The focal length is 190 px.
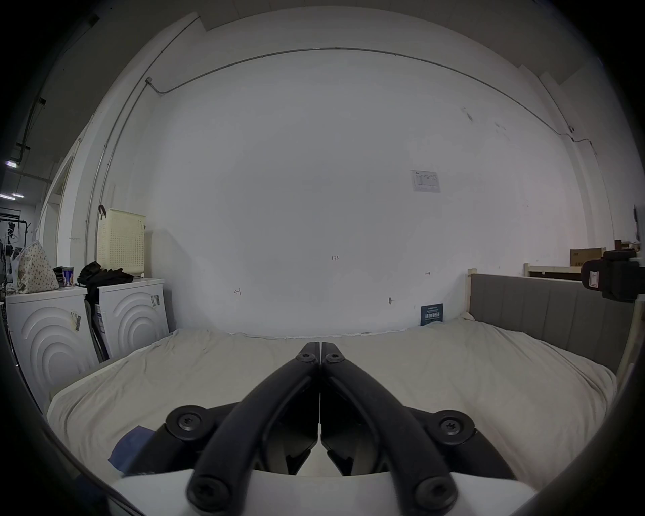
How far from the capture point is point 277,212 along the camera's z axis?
3.824 feet

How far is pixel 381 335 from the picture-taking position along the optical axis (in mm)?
1026

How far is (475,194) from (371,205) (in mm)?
907

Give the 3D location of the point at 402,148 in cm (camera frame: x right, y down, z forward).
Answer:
(56.9, -79.6, 115.3)

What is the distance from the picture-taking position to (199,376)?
0.543 metres

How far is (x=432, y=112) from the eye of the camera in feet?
3.761

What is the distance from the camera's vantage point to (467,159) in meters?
1.139

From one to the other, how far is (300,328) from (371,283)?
0.526m

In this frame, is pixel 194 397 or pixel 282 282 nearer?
pixel 194 397

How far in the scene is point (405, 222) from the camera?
1.150 m

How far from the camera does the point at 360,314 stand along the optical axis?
1.144m

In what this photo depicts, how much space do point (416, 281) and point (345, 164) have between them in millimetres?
892

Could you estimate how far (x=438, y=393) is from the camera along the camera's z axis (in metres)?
0.429

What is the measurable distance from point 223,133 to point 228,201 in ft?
2.037

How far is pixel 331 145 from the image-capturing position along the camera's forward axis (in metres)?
1.162

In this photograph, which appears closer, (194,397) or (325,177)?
(194,397)

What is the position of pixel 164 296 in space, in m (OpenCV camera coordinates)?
(-1.284, 0.302, 1.182)

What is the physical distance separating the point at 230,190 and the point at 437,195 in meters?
1.442

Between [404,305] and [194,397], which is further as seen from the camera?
[404,305]

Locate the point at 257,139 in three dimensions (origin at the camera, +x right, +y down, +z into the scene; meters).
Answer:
(-0.477, -0.868, 1.170)

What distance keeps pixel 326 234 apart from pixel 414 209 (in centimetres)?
61.1
